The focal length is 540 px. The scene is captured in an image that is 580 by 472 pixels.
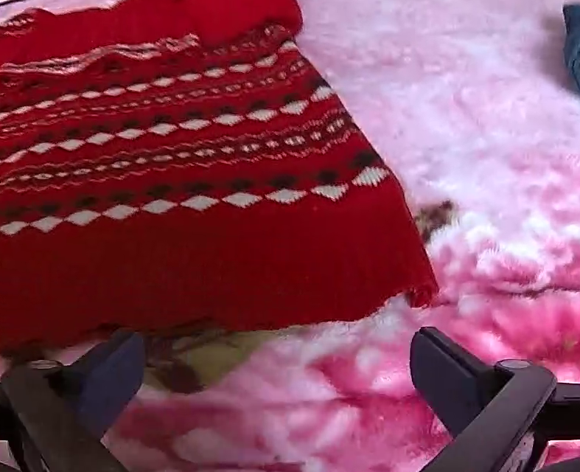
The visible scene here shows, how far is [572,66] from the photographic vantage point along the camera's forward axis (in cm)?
39.0

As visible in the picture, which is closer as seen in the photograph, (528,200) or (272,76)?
(528,200)

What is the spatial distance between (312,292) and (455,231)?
0.090m

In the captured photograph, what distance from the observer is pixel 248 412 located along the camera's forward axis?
0.724ft

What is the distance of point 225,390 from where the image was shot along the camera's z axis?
228 millimetres

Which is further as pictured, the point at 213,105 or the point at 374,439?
the point at 213,105

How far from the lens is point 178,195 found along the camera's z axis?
0.331 metres

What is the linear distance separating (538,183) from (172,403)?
249 mm

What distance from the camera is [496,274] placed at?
26.3cm

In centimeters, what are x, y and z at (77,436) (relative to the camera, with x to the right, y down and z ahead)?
(-3.0, 2.9, 7.0)

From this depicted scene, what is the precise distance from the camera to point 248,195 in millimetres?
328

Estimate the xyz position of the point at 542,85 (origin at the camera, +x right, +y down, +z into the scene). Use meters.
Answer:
(0.215, -0.123, 0.412)

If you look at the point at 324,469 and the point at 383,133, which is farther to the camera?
the point at 383,133

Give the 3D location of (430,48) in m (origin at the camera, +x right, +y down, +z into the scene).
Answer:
(0.134, -0.175, 0.479)

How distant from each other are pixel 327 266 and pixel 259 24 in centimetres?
35.3

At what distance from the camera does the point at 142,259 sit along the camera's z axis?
288mm

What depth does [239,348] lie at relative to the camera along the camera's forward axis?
24.3cm

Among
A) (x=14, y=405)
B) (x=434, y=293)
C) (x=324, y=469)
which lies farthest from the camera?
(x=434, y=293)

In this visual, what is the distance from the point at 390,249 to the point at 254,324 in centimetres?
8.3

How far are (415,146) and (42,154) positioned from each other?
0.899ft

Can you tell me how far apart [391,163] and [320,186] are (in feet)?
0.181

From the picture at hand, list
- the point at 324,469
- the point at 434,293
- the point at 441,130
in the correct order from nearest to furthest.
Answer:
1. the point at 324,469
2. the point at 434,293
3. the point at 441,130

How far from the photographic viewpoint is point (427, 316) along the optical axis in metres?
0.247
